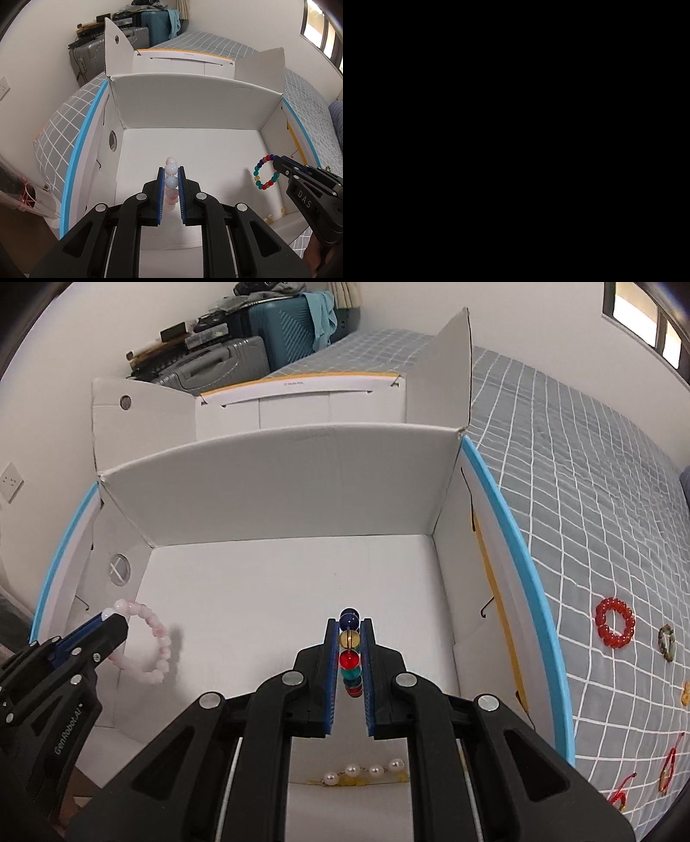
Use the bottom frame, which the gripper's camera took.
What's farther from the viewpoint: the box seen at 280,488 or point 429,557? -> point 429,557
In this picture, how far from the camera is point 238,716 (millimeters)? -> around 62mm
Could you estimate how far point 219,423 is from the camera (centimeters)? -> around 34.2cm
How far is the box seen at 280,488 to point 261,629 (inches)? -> around 4.5in
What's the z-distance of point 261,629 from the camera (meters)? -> around 0.206m
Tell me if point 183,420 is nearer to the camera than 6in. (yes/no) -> no
